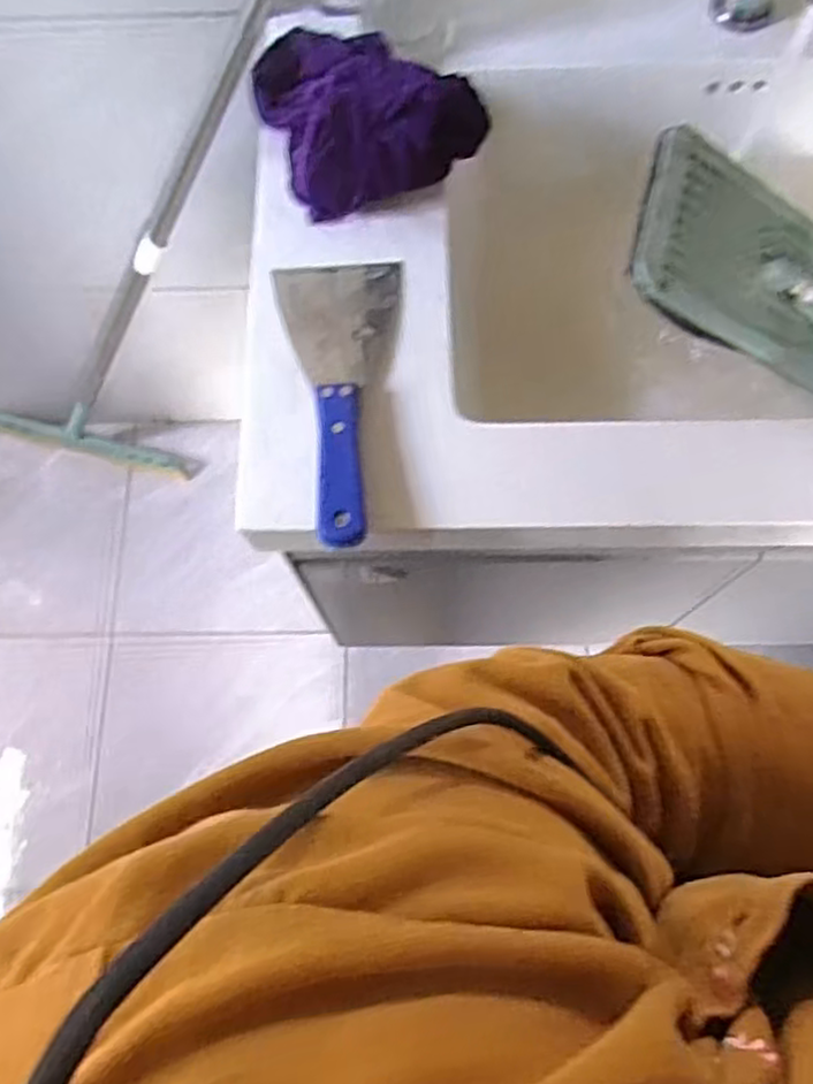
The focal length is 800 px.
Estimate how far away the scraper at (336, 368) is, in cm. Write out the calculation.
Edges: (336, 266), (354, 547)
Physical span ≈ 19.7 cm
Span in pixels = √((354 - 336)² + (547 - 266)²) = 282 px
Distance = focal length · physical span / span in pixels = 800 · 19.7 / 282 = 55.9 cm
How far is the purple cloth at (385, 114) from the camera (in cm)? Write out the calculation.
Edges: (259, 118), (490, 118)
Physical span ≈ 17.8 cm
Span in pixels = 490 - 259 = 231 px
Distance = focal length · physical span / span in pixels = 800 · 17.8 / 231 = 61.6 cm
